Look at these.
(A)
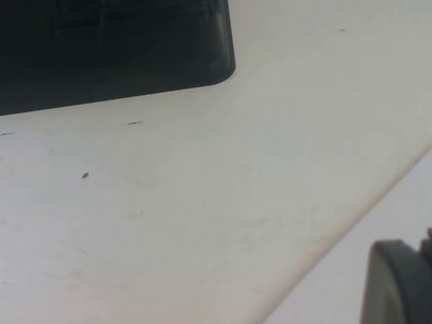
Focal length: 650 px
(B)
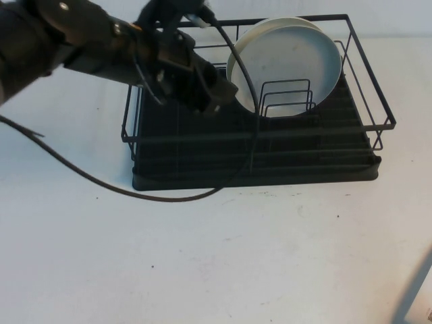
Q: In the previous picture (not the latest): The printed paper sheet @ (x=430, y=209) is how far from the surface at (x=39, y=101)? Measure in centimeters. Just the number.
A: 23.3
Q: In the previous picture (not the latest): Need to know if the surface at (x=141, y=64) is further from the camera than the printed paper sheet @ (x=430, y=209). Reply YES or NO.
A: YES
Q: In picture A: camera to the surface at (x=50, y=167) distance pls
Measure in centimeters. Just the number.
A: 35.8
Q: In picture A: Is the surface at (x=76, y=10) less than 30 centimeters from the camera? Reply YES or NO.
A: NO
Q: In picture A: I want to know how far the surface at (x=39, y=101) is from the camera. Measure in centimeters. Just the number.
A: 39.6
